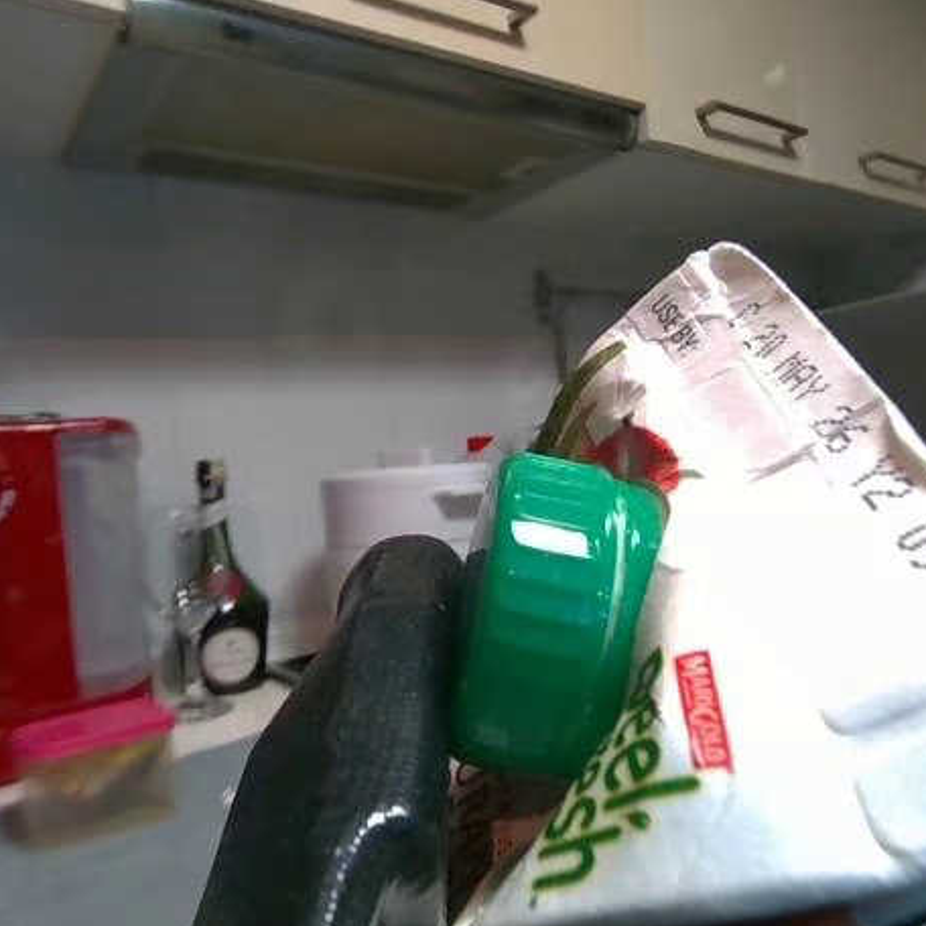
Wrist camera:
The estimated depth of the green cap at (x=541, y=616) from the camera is 6.8 cm.
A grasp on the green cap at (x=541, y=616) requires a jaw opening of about 1.4 cm.
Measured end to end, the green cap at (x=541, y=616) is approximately 2.7 cm.
